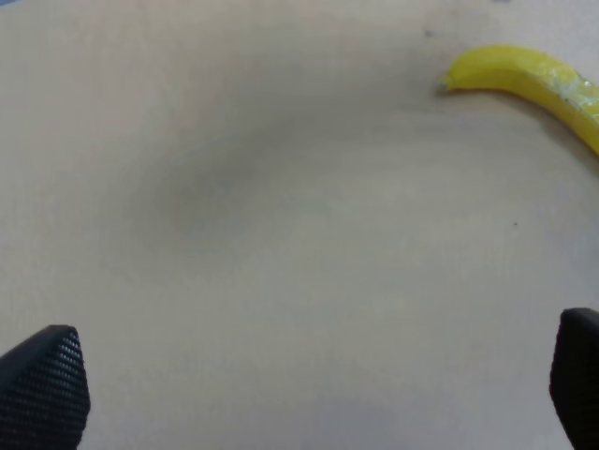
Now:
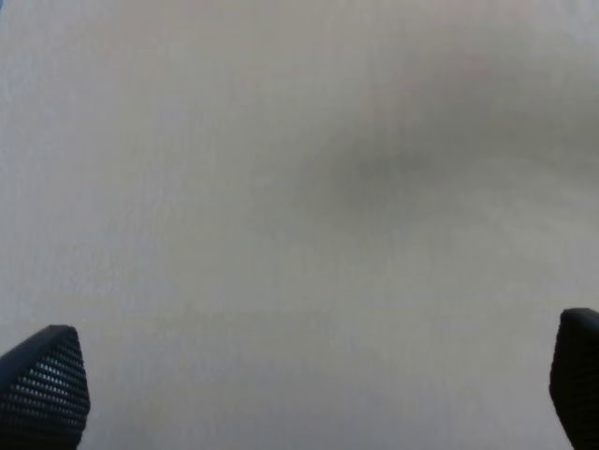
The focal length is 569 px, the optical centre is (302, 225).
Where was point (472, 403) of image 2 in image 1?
[350, 381]
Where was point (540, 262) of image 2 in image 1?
[368, 231]
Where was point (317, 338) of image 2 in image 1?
[190, 380]
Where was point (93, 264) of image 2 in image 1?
out of view
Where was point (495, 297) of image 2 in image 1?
[341, 277]
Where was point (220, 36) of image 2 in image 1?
out of view
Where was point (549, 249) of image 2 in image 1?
[372, 217]
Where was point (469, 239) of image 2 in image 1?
[302, 232]
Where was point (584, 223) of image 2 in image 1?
[393, 185]
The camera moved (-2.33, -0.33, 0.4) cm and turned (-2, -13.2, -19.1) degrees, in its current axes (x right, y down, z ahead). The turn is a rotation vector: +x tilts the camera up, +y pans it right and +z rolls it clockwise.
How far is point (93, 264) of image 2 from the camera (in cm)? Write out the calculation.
Match in image 1: out of view, so can't triangulate
Depth ~ 41.3 cm
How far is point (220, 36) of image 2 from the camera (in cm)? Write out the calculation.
Match in image 1: out of view, so can't triangulate
Depth ~ 53.6 cm
